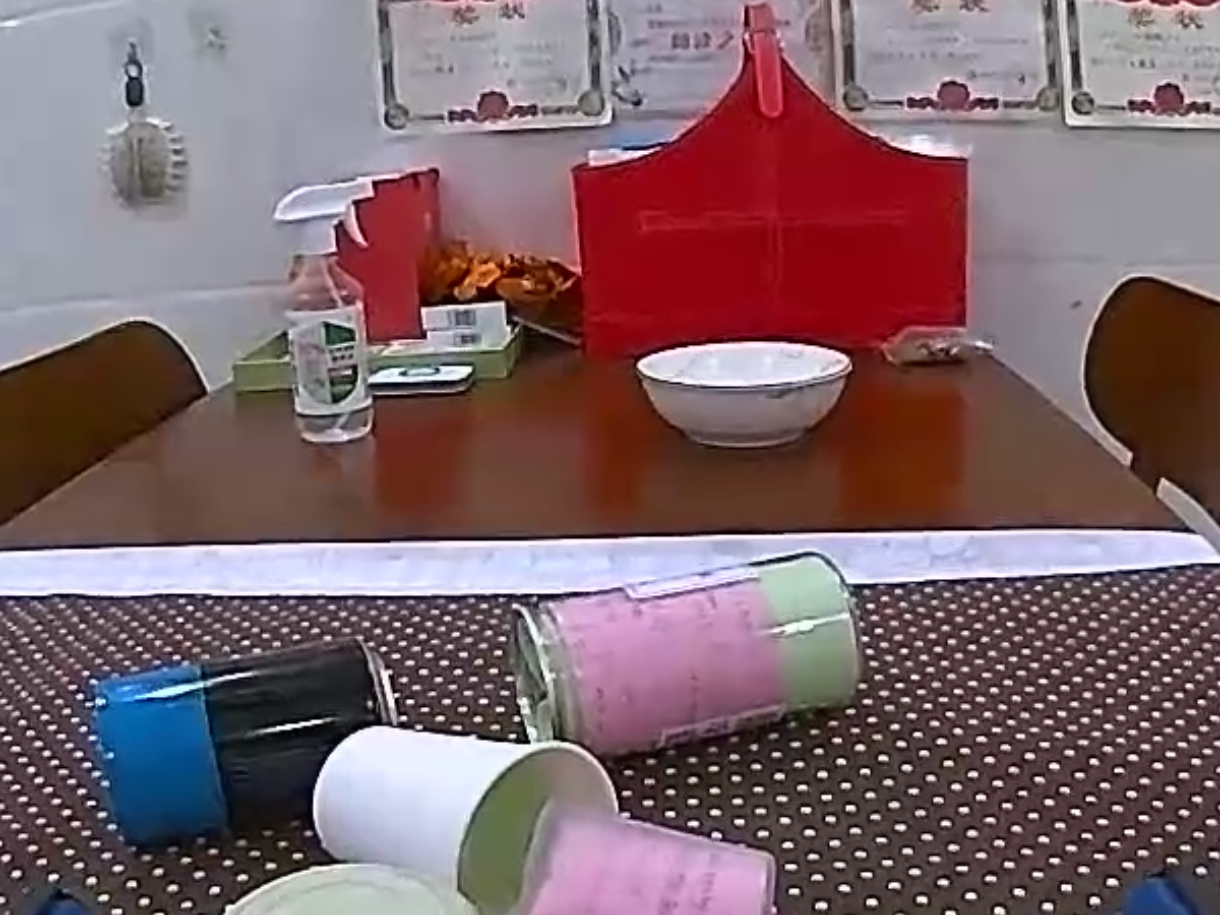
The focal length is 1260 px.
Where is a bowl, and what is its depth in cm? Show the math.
Pixel: (741, 389)
Edges: (647, 396), (840, 396)
Size in the image = 840 − 647 = 193 px
True size ≈ 14.8 cm
Depth = focal length × true size / size in the image = 1260 × 14.8 / 193 = 96.6 cm
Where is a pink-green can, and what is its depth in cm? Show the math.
Pixel: (686, 653)
Edges: (674, 582), (703, 738)
Size in the image = √((703 − 674)² + (738 − 582)²) = 159 px
True size ≈ 6.3 cm
Depth = focal length × true size / size in the image = 1260 × 6.3 / 159 = 49.9 cm
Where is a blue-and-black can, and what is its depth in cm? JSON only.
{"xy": [238, 735], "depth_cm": 44.2}
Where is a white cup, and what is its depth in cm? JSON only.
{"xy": [452, 806], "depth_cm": 37.0}
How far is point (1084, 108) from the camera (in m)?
1.388
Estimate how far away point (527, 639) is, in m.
0.495
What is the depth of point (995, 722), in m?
0.518
